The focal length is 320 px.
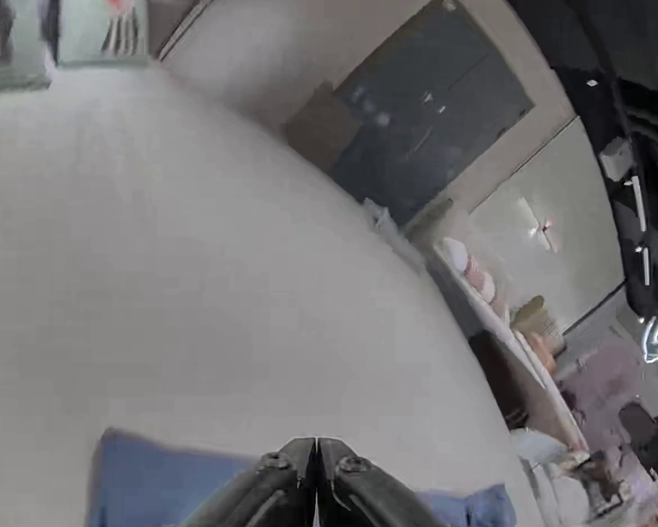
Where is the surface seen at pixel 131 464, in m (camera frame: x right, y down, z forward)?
(-0.135, 0.131, 0.160)

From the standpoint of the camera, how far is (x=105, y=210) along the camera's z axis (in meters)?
0.31

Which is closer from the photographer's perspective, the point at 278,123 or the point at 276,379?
the point at 276,379

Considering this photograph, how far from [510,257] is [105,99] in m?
4.16

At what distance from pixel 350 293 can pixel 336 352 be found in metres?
0.20

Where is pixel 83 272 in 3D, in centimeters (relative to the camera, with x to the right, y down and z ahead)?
(-22.4, 0.1, 23.8)

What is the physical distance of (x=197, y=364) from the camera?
0.27m

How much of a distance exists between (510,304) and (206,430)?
14.518 ft

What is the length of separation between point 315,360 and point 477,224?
3.43 meters

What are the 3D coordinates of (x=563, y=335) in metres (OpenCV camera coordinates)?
(4.297, 1.167, 4.747)

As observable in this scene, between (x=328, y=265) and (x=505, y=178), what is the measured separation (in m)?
3.23

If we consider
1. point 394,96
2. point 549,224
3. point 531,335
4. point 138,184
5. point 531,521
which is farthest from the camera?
point 531,335

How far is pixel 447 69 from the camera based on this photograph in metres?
2.44

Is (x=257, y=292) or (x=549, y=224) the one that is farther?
(x=549, y=224)

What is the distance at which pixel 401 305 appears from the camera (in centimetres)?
83.0

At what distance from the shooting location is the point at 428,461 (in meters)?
0.40

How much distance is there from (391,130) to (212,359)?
2860 millimetres

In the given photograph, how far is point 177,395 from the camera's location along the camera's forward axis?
0.23 m

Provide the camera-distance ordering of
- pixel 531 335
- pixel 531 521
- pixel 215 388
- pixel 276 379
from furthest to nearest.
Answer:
pixel 531 335 → pixel 531 521 → pixel 276 379 → pixel 215 388

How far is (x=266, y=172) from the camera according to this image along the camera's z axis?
816 millimetres

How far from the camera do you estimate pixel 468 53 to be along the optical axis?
7.737ft

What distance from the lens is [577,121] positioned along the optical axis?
2700 millimetres
